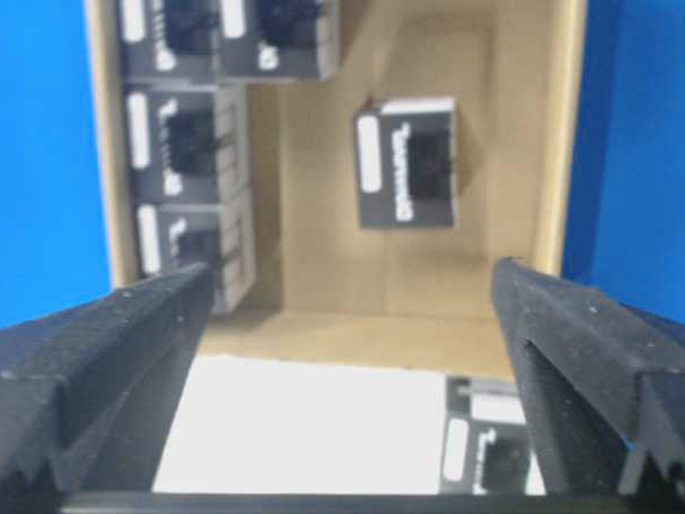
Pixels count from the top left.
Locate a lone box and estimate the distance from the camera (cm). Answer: (409, 164), 36 cm
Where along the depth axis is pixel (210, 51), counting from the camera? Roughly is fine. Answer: Pixel (210, 51) sits about 36 cm away.
